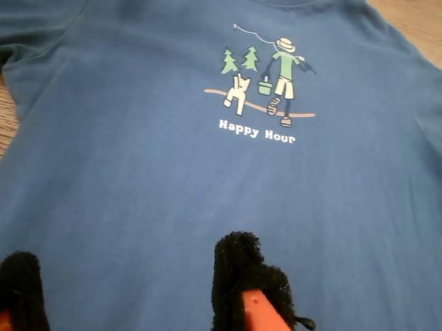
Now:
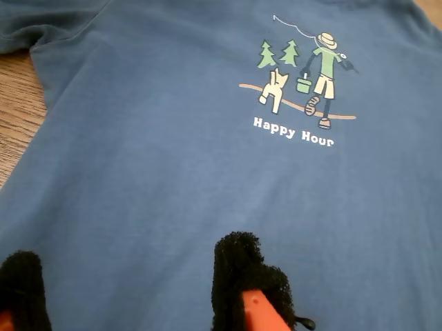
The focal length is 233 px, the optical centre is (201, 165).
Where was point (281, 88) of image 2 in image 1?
[244, 91]
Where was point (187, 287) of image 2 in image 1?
[160, 283]
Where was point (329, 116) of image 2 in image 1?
[289, 115]
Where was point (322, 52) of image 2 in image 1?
[281, 56]
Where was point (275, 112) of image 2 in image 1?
[239, 113]
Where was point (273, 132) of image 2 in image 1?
[238, 132]
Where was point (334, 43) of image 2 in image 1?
[292, 47]
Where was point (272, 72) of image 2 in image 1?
[235, 76]
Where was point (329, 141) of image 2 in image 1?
[290, 138]
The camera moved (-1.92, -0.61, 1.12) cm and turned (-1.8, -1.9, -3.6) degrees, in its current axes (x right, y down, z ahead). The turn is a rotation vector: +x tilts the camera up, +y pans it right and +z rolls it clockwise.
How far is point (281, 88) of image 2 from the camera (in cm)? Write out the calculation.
Same point in image 1: (244, 91)
Lens distortion: small
With the camera's turn undone = (244, 91) rotated by (1.8, 1.9, 3.6) degrees = (257, 85)
Disparity in x = 257 - 281 = -24 px
Pixels from centre = 257 - 201 = 56 px
Depth = (focal length × move right - pixels from centre × move ahead) / disparity = (233 × (-1.92) - 56 × 1.12) / (-24) = (-447.36 - 62.72) / (-24) = -510.08 / (-24) = 21.3 cm
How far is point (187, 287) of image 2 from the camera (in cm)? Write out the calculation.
Same point in image 1: (160, 283)
Lens distortion: small
With the camera's turn undone = (160, 283) rotated by (1.8, 1.9, 3.6) degrees = (162, 271)
Disparity in x = 162 - 187 = -25 px
Pixels from centre = 162 - 201 = -39 px
Depth = (focal length × move right - pixels from centre × move ahead) / disparity = (233 × (-1.92) - (-39) × 1.12) / (-25) = (-447.36 - (-43.68)) / (-25) = -403.68 / (-25) = 16.1 cm
